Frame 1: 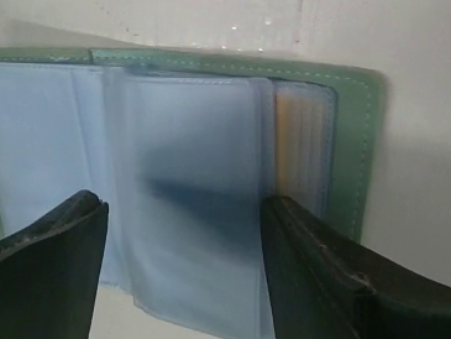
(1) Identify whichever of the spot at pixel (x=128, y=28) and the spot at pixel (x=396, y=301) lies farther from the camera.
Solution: spot at pixel (x=128, y=28)
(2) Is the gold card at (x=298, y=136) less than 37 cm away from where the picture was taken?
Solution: yes
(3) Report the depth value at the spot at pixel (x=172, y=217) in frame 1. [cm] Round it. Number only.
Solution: 17
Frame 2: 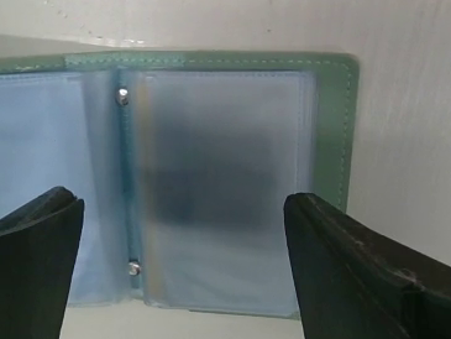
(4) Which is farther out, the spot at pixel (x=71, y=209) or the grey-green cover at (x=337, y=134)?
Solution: grey-green cover at (x=337, y=134)
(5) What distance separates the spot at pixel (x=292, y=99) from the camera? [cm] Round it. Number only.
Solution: 16
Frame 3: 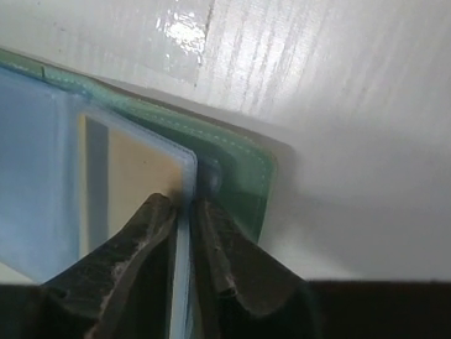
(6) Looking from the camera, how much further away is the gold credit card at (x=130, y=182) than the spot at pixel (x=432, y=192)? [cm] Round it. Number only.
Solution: 4
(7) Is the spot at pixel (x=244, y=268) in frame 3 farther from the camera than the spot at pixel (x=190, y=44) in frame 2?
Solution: no
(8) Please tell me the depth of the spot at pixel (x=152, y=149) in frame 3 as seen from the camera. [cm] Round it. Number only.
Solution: 17
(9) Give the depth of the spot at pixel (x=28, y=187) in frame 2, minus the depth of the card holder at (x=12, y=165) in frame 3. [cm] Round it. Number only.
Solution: -4
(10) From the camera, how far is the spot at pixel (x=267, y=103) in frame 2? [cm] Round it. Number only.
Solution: 17
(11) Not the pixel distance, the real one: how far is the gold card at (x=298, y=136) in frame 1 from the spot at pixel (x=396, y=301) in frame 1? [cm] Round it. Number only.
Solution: 9
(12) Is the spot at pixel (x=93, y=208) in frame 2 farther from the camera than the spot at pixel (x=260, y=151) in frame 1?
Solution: yes
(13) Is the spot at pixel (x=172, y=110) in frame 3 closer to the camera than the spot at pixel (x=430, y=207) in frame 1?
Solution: no
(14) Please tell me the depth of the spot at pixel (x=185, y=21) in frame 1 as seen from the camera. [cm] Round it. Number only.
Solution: 16
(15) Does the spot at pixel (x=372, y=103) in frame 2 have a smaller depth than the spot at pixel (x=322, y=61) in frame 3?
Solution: no
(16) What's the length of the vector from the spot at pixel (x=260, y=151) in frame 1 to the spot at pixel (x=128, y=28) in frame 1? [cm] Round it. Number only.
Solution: 7
